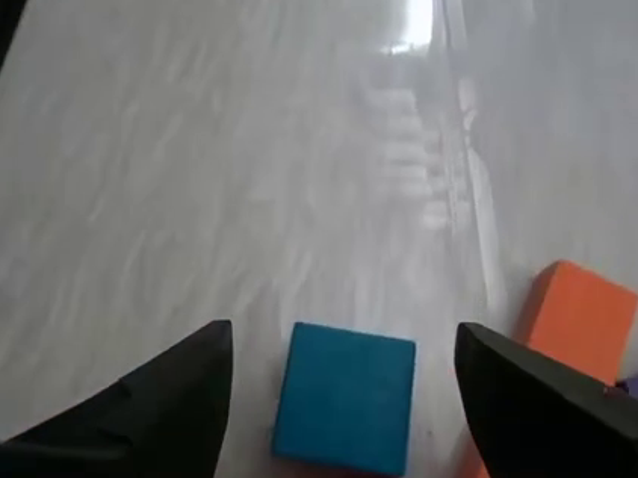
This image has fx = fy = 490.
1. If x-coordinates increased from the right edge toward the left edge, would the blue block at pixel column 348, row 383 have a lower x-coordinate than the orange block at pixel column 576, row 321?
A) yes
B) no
B
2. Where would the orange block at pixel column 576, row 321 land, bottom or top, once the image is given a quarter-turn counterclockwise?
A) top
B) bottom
A
